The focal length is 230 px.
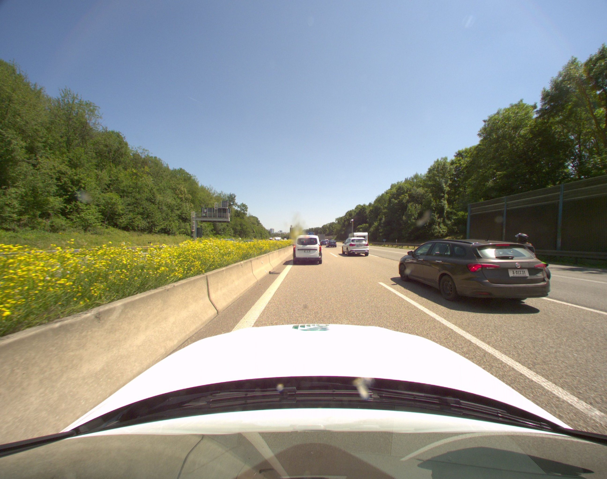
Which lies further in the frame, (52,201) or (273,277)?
(52,201)

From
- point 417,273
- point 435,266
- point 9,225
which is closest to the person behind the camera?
point 435,266

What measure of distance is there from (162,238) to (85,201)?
40.1 feet

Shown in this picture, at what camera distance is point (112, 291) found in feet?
8.50

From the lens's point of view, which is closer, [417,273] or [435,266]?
[435,266]

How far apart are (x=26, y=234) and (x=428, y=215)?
5553cm

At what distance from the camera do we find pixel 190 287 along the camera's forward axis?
13.0 feet

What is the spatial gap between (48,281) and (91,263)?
840 millimetres

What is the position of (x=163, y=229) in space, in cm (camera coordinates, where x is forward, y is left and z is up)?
(4847, 3078, 193)

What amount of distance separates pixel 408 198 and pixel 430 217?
11135 mm

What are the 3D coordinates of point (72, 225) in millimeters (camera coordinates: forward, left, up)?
(31820, 32968, 1764)

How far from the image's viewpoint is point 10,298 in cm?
179

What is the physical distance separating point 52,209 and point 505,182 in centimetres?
5018

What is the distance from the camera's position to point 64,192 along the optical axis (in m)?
32.3

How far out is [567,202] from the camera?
45.4 ft

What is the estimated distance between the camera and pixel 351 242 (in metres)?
19.7

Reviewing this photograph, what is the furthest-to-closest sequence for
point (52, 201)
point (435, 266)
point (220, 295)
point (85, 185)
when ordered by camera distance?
point (85, 185)
point (52, 201)
point (435, 266)
point (220, 295)

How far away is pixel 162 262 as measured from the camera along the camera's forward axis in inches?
134

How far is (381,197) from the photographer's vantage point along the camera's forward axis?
3059 inches

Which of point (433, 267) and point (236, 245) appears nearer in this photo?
point (433, 267)

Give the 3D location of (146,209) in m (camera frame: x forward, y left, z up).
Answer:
(43.85, 31.07, 5.46)

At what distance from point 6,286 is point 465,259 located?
266 inches

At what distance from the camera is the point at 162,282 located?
3.41 m
